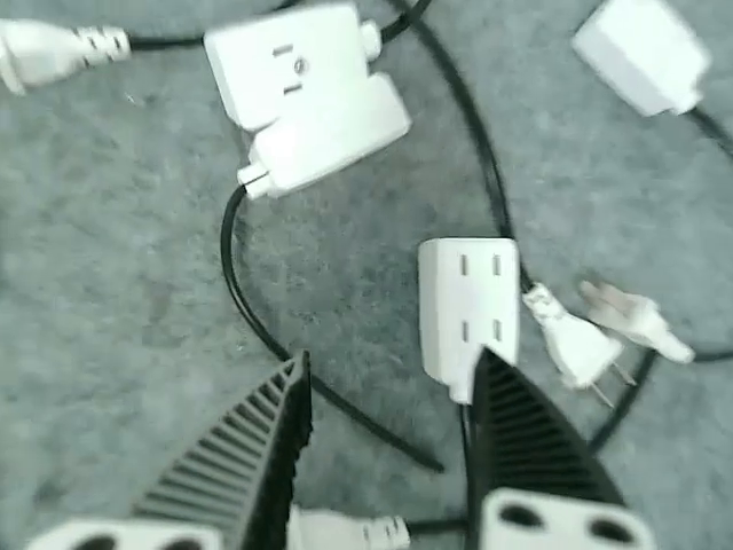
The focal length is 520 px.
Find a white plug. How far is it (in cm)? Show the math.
Location: (632, 315)
Edges: (628, 338), (648, 298)
Apparent span = √((648 − 628)² + (338 − 298)²) = 45 px
Physical span ≈ 1.7 cm
Distance = focal length × physical span / apparent span = 520 × 1.7 / 45 = 19.6 cm
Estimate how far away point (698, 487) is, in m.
0.209
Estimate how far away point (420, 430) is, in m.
0.184
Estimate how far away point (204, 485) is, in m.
0.083
